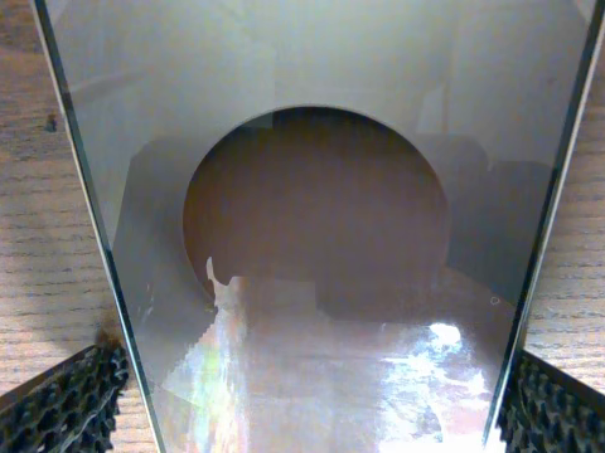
- In the wrist image, what vertical offset does the phone have from the end effector's pointing axis (inches)? Roughly is fine. Number only. Count down as positive.
= -2
